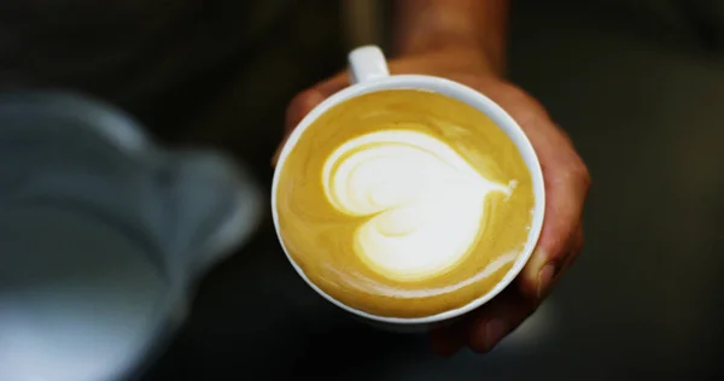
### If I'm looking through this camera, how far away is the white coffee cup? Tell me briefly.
Approximately 430 millimeters.

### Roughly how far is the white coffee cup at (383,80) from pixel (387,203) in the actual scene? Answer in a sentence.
That's roughly 47 millimeters.

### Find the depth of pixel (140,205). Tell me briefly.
607 millimeters or so.

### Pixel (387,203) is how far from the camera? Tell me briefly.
Around 416 millimeters.

